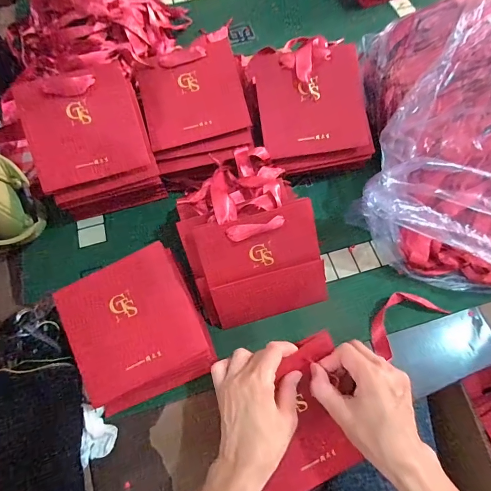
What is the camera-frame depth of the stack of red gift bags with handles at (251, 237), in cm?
42.3
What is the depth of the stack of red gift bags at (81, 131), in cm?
46.0
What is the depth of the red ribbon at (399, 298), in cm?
41.7
